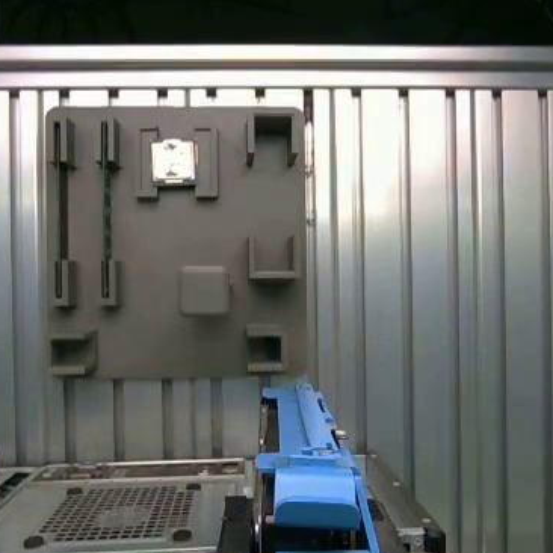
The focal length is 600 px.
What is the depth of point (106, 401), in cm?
48.5
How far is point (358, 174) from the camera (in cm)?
50.1
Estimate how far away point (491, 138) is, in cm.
50.4
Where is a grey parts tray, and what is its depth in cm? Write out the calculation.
Position in the image: (177, 216)
Opposite edges: (176, 109), (176, 376)
Size in the image = 376 − 109 = 267 px
Actual size ≈ 21.4 cm
Depth = focal length × actual size / size in the image = 600 × 21.4 / 267 = 48.1 cm
